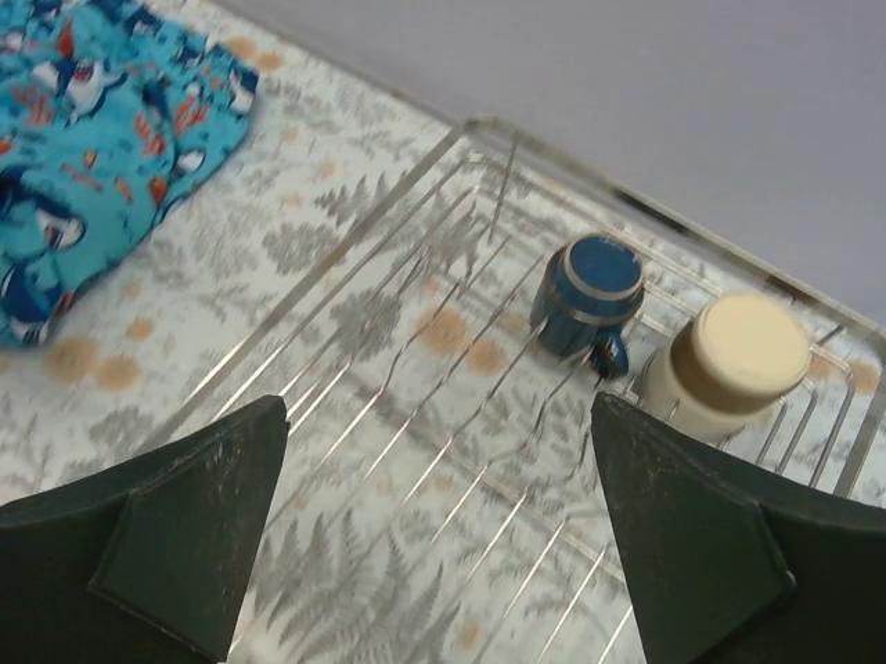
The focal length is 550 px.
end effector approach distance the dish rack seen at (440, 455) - 10cm
